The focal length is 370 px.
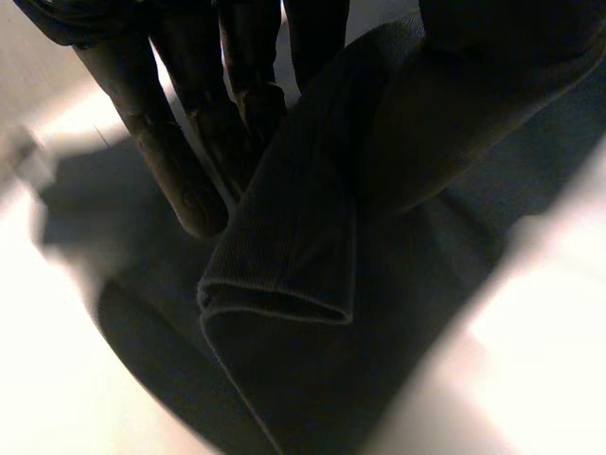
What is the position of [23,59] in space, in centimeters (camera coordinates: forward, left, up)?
(59.7, 45.5, 27.8)

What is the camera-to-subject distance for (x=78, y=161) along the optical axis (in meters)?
0.421

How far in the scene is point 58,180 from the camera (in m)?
0.407

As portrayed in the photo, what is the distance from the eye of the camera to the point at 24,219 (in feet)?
1.212

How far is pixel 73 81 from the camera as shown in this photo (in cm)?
64.7

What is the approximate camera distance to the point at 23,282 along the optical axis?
0.296 metres

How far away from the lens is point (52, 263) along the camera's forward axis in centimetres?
30.2

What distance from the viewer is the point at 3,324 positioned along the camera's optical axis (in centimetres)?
26.8

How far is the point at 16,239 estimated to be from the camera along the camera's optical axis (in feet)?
1.141

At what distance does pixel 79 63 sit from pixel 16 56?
3.38 inches

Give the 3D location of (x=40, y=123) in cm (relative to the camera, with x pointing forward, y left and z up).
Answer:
(55.0, 39.4, 16.0)

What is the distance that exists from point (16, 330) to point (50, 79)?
540 millimetres

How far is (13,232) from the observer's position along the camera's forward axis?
358 millimetres

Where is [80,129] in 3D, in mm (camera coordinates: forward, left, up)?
(491, 297, 135)
